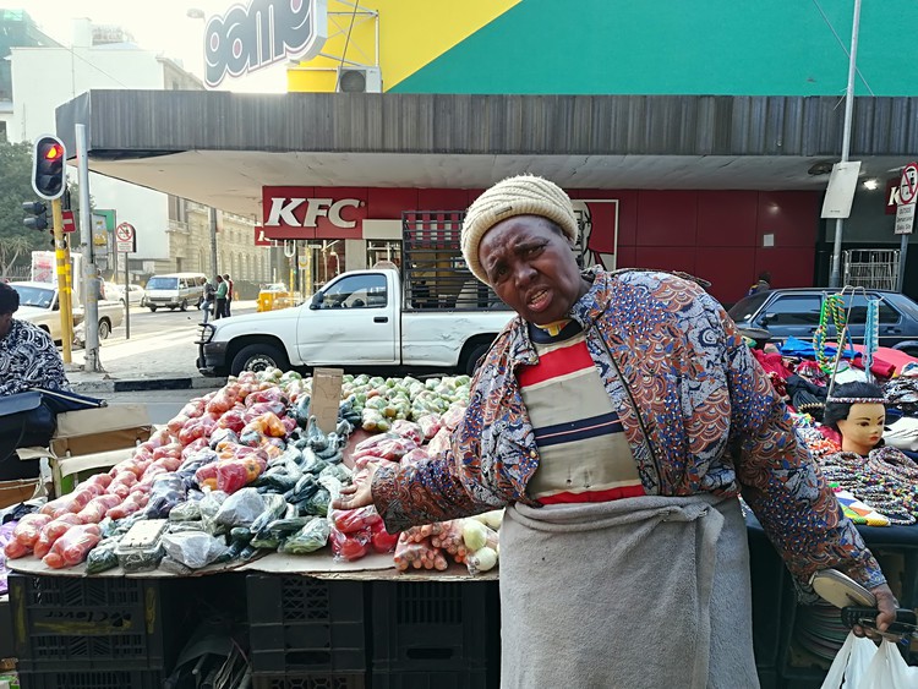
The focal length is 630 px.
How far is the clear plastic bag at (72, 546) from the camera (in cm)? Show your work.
Opposite edges: (51, 568), (96, 524)
True size: about 24.9 cm
Size in pixels = sqrt((96 - 51)^2 + (568 - 524)^2) = 63 px
Distance = focal length * true size / size in pixels = 630 * 24.9 / 63 = 249.0 cm
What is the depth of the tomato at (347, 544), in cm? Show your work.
Opposite edges: (329, 542), (371, 542)
True size: about 16.5 cm
Size in pixels = 371 - 329 = 42 px
Distance = focal length * true size / size in pixels = 630 * 16.5 / 42 = 247.5 cm
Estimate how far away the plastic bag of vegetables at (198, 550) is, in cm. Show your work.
Opposite edges: (163, 547), (228, 547)
True size: about 25.3 cm
Size in pixels = 228 - 163 = 65 px
Distance = focal length * true size / size in pixels = 630 * 25.3 / 65 = 245.2 cm
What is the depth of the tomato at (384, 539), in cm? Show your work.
Opposite edges: (371, 539), (397, 539)
True size: about 10.7 cm
Size in pixels = 397 - 371 = 26 px
Distance = focal length * true size / size in pixels = 630 * 10.7 / 26 = 259.3 cm
